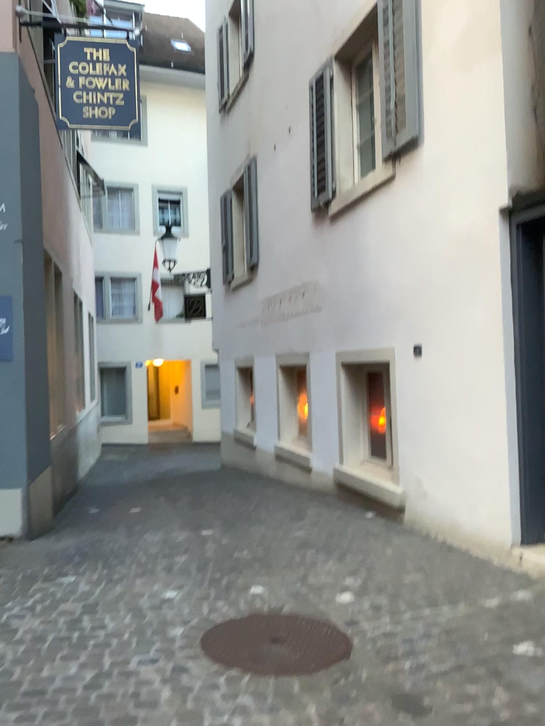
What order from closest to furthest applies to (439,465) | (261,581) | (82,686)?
(82,686) → (261,581) → (439,465)

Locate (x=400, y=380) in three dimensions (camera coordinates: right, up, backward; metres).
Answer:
(1.04, -0.20, -4.92)

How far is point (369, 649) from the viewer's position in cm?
273

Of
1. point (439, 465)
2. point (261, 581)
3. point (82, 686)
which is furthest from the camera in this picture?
point (439, 465)

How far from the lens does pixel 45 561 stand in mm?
4016

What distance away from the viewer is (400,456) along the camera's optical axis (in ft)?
16.2

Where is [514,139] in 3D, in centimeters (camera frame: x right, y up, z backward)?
(149, 132, -372)

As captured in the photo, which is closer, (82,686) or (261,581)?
(82,686)

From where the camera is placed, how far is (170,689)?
234cm

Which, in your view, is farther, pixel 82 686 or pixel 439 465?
pixel 439 465

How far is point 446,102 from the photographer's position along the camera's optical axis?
13.7 feet

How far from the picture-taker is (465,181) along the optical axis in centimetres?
399

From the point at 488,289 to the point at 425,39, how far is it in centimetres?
201

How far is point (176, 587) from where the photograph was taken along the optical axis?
3566 mm

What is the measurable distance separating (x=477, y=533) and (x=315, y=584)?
1.13 meters

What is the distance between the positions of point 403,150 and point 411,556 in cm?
304

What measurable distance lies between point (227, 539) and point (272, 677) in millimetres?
2280

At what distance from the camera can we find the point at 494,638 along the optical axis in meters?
2.77

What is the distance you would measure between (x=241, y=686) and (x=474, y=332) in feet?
8.43

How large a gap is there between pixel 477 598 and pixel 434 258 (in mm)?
2293

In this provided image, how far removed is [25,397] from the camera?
4.70 metres

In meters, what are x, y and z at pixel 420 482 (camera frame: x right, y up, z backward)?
(1.14, -0.97, -4.63)
